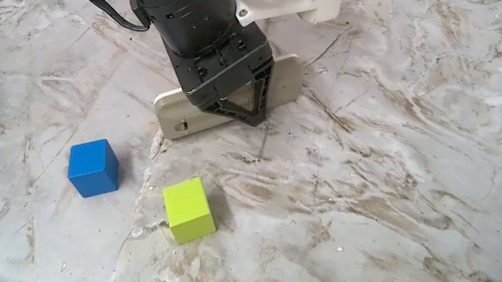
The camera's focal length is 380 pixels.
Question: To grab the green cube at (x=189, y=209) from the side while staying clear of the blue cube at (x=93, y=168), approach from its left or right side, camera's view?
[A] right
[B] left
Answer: A

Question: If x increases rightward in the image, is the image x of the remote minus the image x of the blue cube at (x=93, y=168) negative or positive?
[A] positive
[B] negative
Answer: A

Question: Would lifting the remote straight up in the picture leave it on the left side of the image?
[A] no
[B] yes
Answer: B

